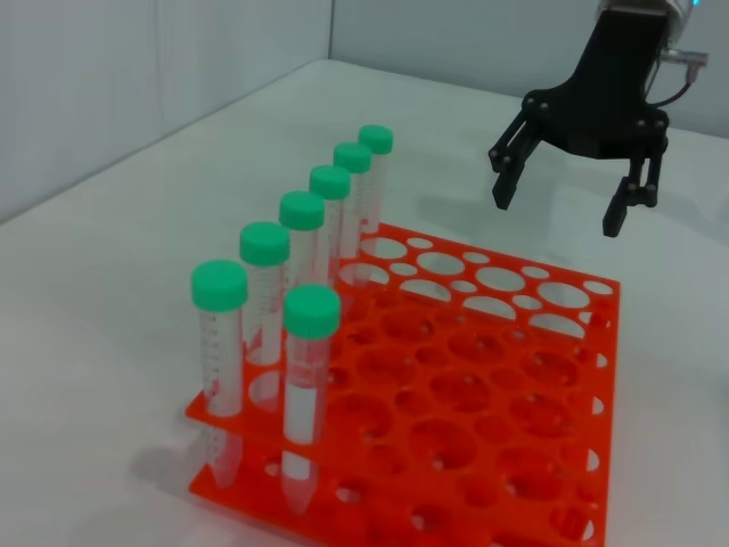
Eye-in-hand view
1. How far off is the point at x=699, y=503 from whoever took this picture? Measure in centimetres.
35
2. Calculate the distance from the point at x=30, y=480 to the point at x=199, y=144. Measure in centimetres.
40
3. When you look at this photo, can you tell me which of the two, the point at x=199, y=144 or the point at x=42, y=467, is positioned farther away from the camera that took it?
point at x=199, y=144
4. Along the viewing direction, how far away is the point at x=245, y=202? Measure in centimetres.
57
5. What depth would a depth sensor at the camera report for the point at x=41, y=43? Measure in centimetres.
49
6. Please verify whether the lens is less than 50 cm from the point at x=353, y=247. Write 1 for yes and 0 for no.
1
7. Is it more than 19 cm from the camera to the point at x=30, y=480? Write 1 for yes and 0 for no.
1
